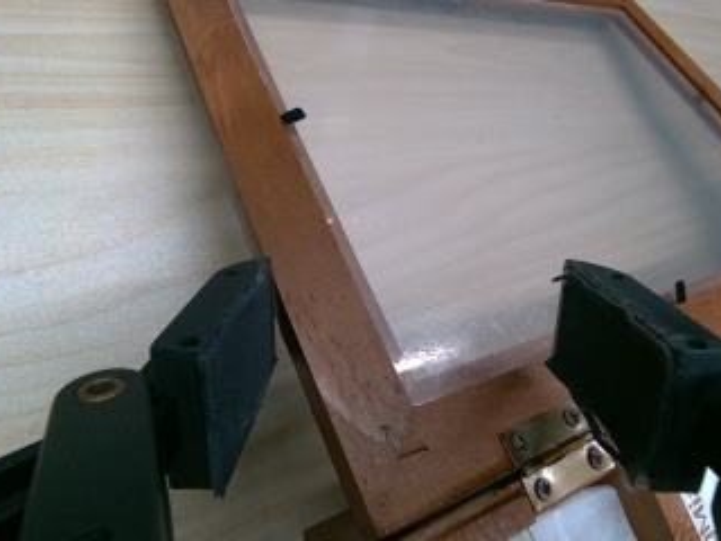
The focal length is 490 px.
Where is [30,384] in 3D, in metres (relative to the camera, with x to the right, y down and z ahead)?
(-0.074, 0.026, 0.112)

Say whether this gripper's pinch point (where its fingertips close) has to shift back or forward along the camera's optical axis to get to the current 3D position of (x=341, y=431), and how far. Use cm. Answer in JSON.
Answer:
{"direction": "back", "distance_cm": 2.4}

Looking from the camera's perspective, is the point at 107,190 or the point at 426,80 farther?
the point at 426,80

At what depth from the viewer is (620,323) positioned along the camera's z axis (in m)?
0.073

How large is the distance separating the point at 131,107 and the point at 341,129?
0.067 metres

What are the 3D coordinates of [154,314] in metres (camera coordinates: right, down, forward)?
(-0.053, 0.011, 0.127)

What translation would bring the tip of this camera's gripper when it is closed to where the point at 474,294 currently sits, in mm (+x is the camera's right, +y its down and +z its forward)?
(27, 1, 57)

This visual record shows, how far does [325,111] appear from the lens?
17.6 cm

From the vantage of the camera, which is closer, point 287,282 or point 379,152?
point 287,282

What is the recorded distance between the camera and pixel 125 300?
0.126 meters

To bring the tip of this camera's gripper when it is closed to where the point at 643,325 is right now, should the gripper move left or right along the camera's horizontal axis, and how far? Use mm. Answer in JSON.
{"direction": "right", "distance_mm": 27}

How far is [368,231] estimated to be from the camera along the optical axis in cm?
16.3

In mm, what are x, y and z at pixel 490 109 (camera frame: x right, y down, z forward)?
(57, -71, 213)

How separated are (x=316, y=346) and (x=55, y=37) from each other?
127 mm

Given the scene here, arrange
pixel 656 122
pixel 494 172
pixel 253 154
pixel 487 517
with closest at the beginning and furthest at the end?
pixel 487 517 → pixel 253 154 → pixel 494 172 → pixel 656 122

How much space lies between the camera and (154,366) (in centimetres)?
6.8

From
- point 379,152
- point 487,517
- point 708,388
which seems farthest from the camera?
point 379,152

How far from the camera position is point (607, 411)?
7.7 centimetres

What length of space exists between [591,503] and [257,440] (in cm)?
8.0

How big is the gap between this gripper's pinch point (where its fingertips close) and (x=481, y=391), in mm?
24

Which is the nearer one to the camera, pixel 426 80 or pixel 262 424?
pixel 262 424

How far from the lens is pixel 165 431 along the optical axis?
0.221ft

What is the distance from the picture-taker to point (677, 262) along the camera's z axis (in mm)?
224

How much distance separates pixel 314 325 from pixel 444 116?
0.133 meters

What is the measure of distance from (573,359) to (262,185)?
7.6 centimetres

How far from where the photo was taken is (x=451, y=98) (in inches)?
8.09
